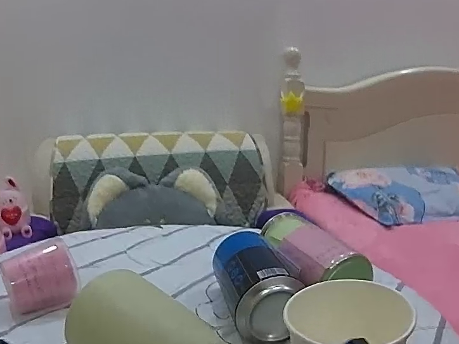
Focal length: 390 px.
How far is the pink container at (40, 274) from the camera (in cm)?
37.2
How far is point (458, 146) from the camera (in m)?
1.315
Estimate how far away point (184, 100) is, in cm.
126.1
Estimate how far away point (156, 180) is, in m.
1.120
